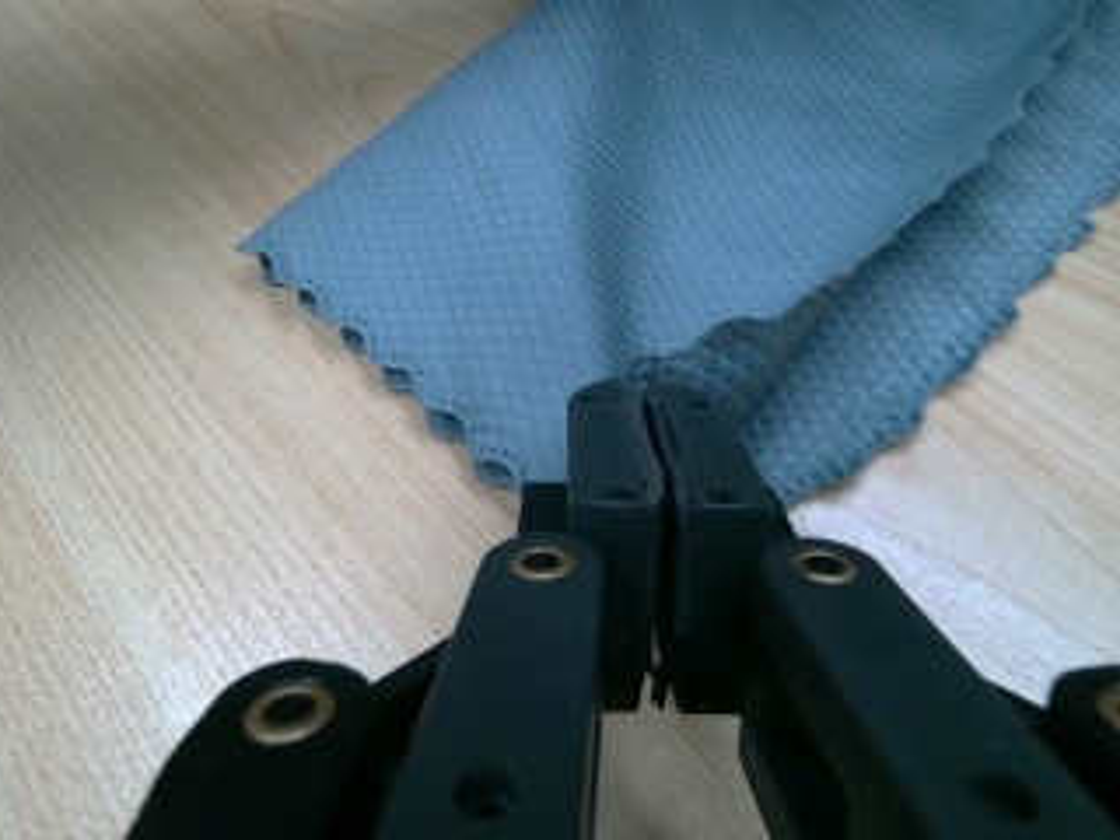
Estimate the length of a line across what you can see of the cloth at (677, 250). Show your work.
Physical size ≈ 15.2 cm
Endpoints: (246, 250), (1062, 250)
Size in the image = 1062 - 246 = 816 px
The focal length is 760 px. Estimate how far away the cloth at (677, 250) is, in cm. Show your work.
Distance from the camera = focal length · physical size / size in the image = 760 · 15.2 / 816 = 14.2 cm
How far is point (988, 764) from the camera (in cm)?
4.8
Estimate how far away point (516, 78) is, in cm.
15.8
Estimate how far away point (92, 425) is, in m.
0.137
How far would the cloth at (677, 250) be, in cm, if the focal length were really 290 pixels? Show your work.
Distance from the camera = focal length · physical size / size in the image = 290 · 15.2 / 816 = 5.4 cm
